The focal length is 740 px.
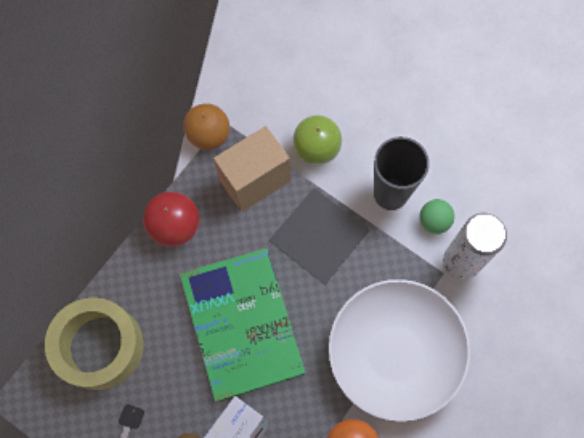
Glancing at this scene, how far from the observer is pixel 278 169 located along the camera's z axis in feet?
3.126

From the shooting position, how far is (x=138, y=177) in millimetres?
1674

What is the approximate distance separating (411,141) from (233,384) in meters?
0.376

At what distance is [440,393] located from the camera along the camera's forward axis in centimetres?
90.7

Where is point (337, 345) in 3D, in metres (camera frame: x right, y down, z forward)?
(0.058, 0.161, 0.926)

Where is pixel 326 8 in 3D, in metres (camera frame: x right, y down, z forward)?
(0.051, -0.307, 1.105)

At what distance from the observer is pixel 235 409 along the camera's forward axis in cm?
75.9

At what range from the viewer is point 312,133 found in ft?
3.211

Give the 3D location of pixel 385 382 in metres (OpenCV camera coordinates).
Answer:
(0.121, 0.210, 0.933)

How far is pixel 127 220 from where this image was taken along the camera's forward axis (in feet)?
5.391

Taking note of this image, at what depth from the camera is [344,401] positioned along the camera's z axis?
93.1 centimetres

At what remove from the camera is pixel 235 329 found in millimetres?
944

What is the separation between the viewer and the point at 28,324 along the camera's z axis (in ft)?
5.170
